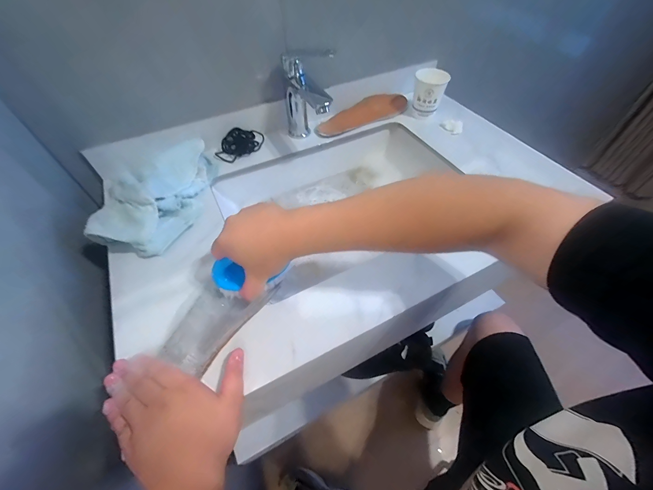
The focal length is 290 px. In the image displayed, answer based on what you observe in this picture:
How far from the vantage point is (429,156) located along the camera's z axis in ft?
2.031

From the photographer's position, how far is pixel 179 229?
456 millimetres

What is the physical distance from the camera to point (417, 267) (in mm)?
425

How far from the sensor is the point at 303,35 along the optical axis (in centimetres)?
84.4

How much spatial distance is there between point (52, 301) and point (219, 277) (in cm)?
24.1

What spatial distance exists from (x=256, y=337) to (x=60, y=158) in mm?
484

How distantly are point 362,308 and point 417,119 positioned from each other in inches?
19.63

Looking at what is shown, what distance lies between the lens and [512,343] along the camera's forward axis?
65.1 centimetres

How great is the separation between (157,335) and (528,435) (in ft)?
1.339

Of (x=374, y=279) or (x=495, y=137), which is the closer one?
(x=374, y=279)

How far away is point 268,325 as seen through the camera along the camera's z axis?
374 mm

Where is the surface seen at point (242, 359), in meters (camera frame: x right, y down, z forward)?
(-0.100, 0.137, 0.346)

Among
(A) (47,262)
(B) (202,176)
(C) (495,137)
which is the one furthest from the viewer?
(C) (495,137)

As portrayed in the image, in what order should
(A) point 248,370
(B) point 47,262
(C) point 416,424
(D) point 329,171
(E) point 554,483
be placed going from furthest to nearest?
(C) point 416,424
(D) point 329,171
(B) point 47,262
(A) point 248,370
(E) point 554,483

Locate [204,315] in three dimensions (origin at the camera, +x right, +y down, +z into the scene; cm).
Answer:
(-16.2, 9.3, 38.2)

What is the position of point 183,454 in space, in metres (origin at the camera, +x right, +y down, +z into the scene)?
(-0.124, 0.182, 0.251)

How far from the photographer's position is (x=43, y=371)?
33.6cm

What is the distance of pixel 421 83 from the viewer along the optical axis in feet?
2.040

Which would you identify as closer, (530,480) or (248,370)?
(530,480)

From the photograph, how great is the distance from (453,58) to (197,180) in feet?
2.510

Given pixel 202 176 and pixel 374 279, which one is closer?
pixel 374 279

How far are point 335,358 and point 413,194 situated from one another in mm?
326

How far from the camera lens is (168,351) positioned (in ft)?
1.140
